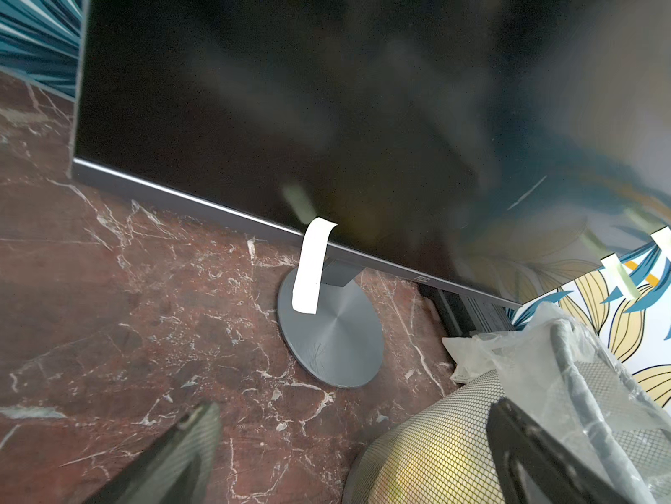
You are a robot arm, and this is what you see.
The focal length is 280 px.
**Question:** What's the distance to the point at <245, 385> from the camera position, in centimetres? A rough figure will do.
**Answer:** About 32cm.

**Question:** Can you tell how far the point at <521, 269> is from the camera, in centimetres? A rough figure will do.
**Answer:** Roughly 37cm from the viewpoint.

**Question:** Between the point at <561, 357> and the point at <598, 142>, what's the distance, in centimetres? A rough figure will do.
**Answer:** Somewhere around 16cm.

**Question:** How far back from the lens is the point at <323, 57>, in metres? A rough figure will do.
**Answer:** Roughly 0.13m from the viewpoint.

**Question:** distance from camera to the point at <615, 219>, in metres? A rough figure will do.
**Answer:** Depth: 0.31m.

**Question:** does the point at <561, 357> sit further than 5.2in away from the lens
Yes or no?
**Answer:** Yes.

